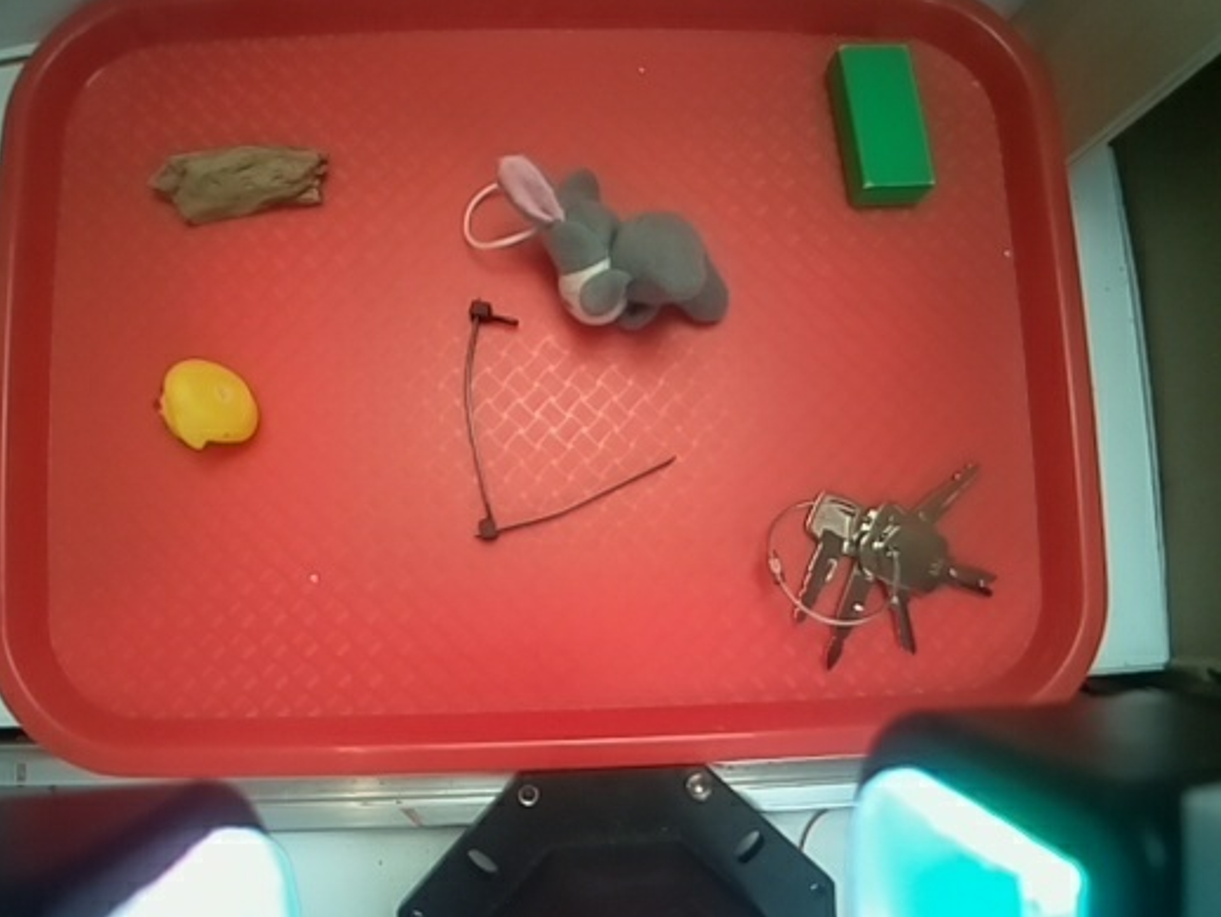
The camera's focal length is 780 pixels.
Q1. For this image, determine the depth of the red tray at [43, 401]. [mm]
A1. 283 millimetres.

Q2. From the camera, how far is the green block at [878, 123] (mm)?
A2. 297 millimetres.

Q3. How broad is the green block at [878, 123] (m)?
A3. 0.035 metres.

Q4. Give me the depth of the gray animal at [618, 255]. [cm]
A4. 25.9 centimetres.

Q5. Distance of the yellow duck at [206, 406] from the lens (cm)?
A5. 27.2 centimetres.

